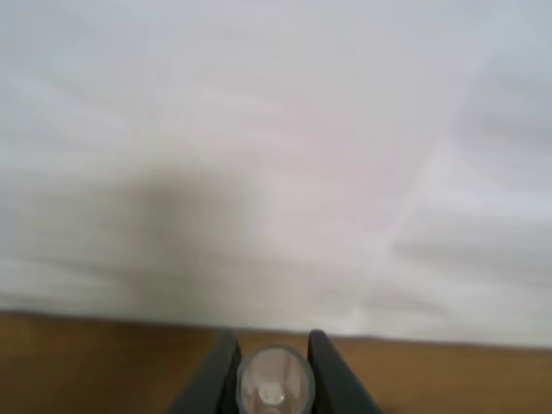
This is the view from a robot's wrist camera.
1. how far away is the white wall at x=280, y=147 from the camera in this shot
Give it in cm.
29.8cm
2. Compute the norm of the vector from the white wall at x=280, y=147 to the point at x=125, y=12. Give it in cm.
13.5cm
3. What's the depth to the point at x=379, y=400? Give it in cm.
43.4cm
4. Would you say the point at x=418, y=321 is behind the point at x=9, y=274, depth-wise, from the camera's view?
yes
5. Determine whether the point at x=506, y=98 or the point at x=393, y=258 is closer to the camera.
the point at x=506, y=98
